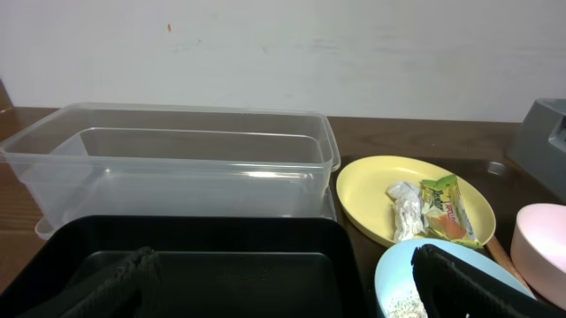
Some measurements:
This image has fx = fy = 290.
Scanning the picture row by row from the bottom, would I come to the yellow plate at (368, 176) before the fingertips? no
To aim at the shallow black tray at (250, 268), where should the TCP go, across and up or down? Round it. left 0.03 m, down 0.15 m
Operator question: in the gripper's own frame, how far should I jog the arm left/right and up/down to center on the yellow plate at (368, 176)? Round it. right 0.12 m, down 0.13 m
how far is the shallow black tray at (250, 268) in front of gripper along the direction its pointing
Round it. 0.13 m
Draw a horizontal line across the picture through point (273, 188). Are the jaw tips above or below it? below
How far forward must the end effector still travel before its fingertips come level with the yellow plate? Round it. 0.29 m
